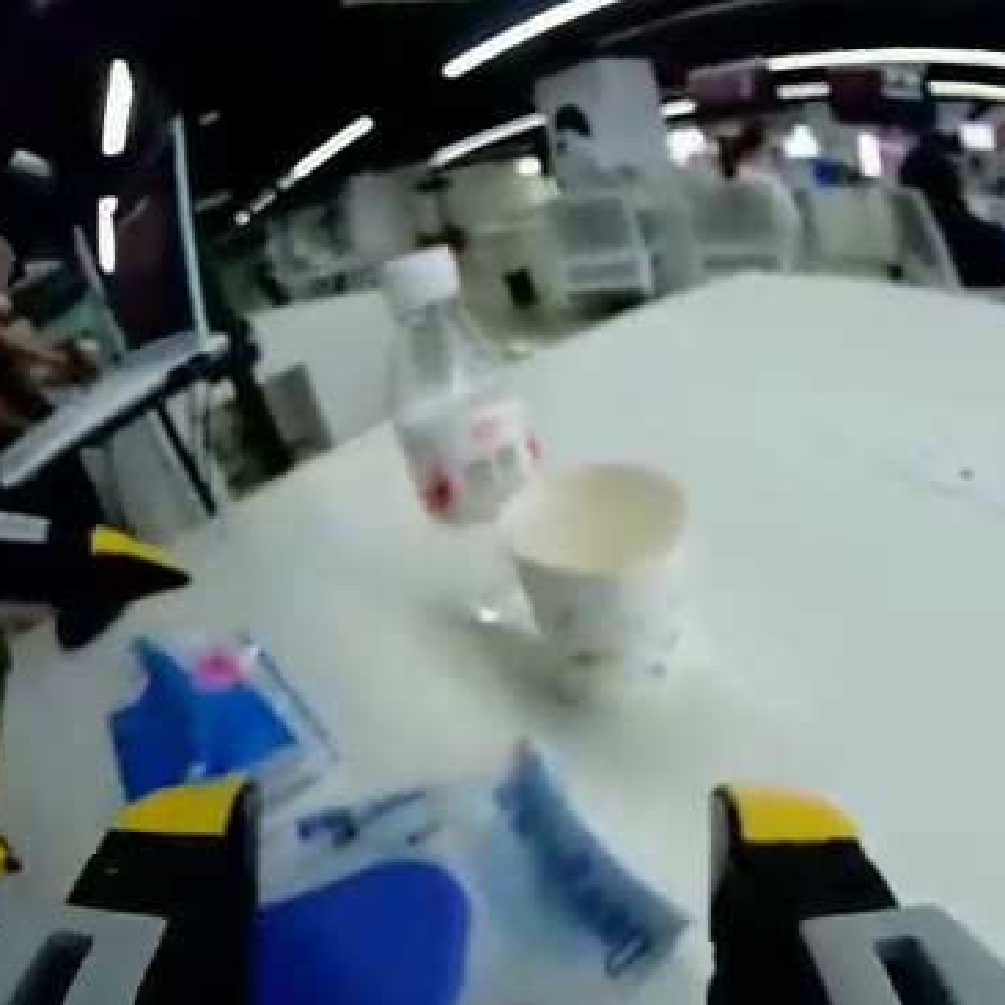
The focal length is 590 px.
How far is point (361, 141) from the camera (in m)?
4.387
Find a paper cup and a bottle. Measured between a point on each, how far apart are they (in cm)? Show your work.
Paper cup: at (597, 536), depth ~ 19.9 cm
Bottle: at (462, 426), depth ~ 23.2 cm
Offset in the image plane ~ 6.4 cm
Depth offset = 23.2 - 19.9 = 3.3 cm
Total distance = sqrt(offset in the image plane**2 + depth offset**2) = sqrt(6.4**2 + 3.3**2) = 7.2 cm
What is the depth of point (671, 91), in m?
3.783
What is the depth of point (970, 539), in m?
0.233
